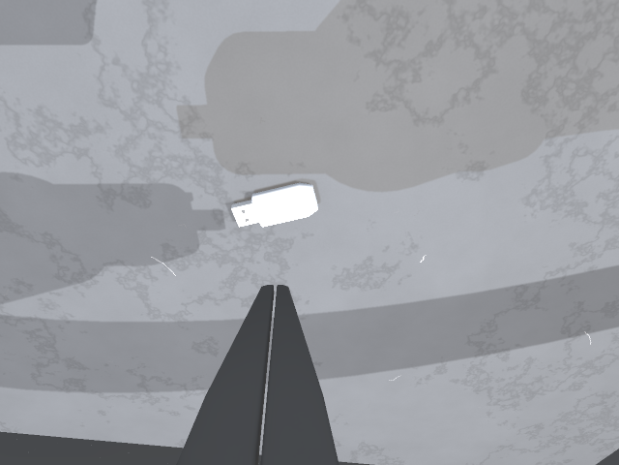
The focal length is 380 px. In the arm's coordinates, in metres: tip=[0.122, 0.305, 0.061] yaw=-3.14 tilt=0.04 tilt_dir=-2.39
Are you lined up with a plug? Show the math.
Plug: pixel (277, 205)
Spot straight below the gripper: (281, 174)
Offset right in the picture: about -0.003 m
Offset up in the picture: about -0.013 m
Picture right, in the arm's axes = (cos(yaw), sin(yaw)) = (cos(-3.14), sin(-3.14)) = (-1.000, -0.002)
Picture up, in the arm's axes = (-sin(yaw), cos(yaw)) = (0.002, -1.000)
Move = offset right * picture right + offset up * picture up = -0.003 * (-1.000, -0.002) + (-0.013) * (0.002, -1.000) = (0.003, 0.013) m
Goal = tip + move = (0.122, 0.305) + (0.003, 0.013) = (0.125, 0.318) m
Length of the move = sqrt(0.003^2 + 0.013^2) = 0.013 m
Lined up (within 0.02 m)? 0.013 < 0.02, so yes
